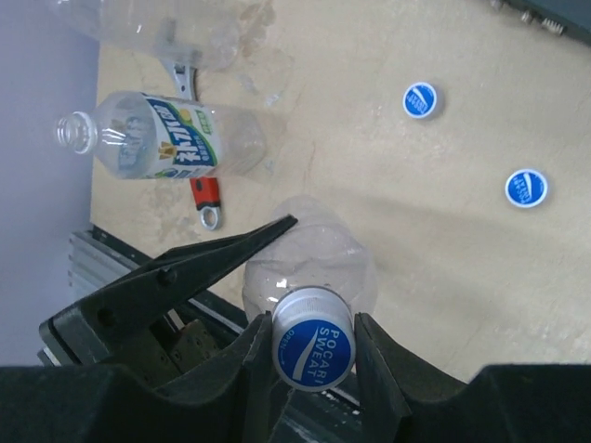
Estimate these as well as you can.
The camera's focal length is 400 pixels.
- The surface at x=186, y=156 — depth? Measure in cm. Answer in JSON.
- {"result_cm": 35.7}
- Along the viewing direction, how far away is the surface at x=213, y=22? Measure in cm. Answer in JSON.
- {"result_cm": 41.7}
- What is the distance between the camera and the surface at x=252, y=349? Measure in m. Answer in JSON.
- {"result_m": 0.103}
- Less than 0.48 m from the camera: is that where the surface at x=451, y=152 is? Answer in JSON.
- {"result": true}
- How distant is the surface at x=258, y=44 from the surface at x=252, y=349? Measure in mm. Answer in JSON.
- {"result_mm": 399}
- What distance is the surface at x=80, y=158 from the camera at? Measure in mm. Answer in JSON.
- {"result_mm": 656}
